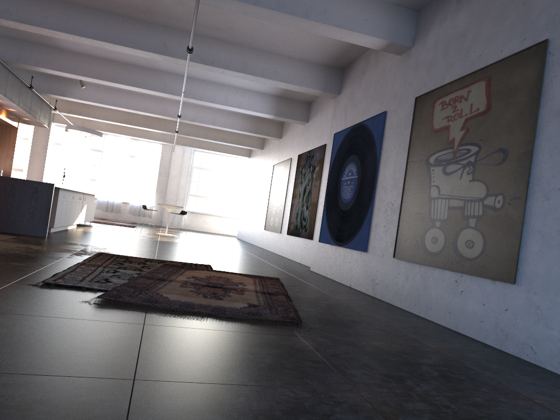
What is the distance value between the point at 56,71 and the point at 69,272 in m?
7.65

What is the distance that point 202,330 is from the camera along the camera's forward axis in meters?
3.33

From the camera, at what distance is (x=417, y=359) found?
3.40 m

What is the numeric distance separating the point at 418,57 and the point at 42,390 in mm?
5930

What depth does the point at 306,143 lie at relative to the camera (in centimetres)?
1213

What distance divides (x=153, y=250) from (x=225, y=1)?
482 centimetres

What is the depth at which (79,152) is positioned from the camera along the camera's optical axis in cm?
2135

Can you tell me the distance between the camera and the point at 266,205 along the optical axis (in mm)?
15790

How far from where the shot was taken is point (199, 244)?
499 inches

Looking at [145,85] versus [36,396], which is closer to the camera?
[36,396]

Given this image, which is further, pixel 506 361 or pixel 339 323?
pixel 339 323

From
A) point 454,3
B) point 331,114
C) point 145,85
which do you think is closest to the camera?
point 454,3

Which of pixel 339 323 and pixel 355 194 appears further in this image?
pixel 355 194

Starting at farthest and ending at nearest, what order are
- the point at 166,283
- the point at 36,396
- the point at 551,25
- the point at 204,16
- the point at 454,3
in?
the point at 204,16
the point at 454,3
the point at 166,283
the point at 551,25
the point at 36,396

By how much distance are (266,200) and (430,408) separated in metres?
13.7

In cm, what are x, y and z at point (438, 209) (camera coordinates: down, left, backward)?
(-13, -154, -542)

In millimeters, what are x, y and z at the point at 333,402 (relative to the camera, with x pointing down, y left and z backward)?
(858, -155, -2288)

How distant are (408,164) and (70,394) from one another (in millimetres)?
5082

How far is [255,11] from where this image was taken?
621 cm

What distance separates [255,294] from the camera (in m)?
5.09

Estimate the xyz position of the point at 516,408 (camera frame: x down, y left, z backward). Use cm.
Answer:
(101, -116, -259)

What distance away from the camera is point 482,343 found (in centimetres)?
434

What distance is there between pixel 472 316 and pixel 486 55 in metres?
2.66
